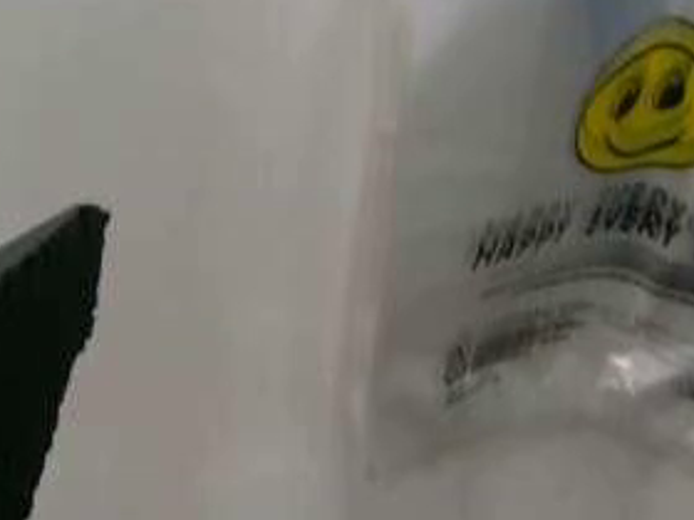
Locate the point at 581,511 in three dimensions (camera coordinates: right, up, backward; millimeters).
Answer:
(168, -135, -576)

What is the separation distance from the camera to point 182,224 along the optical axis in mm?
447

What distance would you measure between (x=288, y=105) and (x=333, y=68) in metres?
0.028

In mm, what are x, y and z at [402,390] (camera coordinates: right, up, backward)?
(32, -54, -451)

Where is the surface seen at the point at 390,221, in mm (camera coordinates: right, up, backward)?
(22, 15, -398)

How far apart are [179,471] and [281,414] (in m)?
0.070

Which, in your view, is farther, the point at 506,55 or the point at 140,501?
the point at 140,501

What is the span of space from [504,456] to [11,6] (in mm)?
367

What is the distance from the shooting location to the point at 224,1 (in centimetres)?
40.5

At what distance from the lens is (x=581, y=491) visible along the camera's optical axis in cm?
56.9

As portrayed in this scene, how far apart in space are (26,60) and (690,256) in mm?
380

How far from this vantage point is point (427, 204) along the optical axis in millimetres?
404

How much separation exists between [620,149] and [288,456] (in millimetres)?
247

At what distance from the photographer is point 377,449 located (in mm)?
457

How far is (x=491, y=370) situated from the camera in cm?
49.2

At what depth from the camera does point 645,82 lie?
17.51 inches

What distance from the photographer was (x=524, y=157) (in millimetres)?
419

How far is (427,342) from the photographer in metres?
0.449

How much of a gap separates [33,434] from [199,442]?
0.412 m
